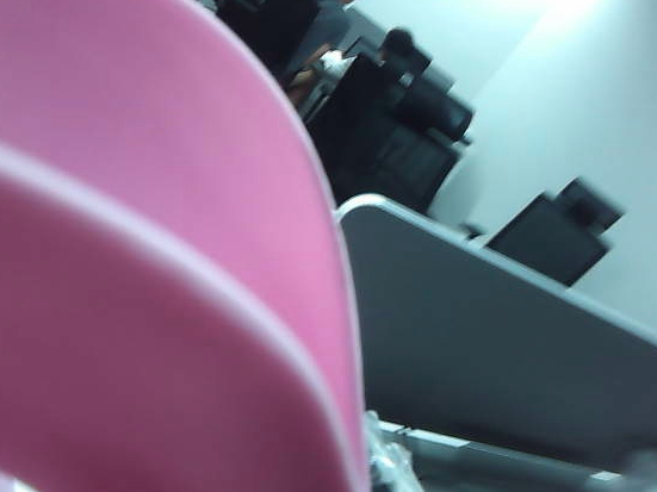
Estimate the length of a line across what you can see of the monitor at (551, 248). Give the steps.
Physical size ≈ 42.5 cm
Edge pixels: (514, 218), (582, 274)
Apparent size = √((582 − 514)² + (274 − 218)²) = 88 px
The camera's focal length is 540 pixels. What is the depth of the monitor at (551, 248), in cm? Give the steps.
Depth = focal length × physical size / apparent size = 540 × 42.5 / 88 = 260.8 cm
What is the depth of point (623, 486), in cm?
102.7
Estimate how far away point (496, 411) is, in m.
0.879
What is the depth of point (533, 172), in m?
3.800
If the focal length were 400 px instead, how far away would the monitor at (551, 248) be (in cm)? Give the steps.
Depth = focal length × physical size / apparent size = 400 × 42.5 / 88 = 193.2 cm
